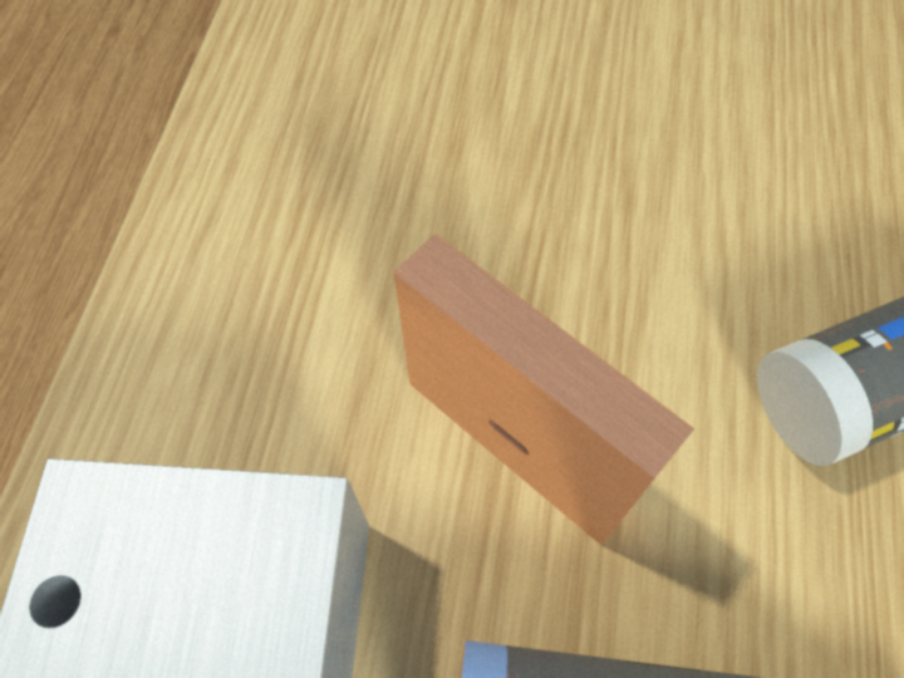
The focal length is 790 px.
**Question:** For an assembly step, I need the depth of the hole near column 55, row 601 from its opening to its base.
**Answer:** 3.1 cm

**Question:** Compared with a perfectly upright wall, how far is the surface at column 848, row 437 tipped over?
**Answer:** 35 degrees

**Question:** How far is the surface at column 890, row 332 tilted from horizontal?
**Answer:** 21 degrees

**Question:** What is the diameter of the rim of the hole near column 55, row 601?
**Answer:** 1.7 cm

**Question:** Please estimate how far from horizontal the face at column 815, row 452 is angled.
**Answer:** 90 degrees

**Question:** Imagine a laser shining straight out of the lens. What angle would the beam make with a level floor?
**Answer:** 64 degrees

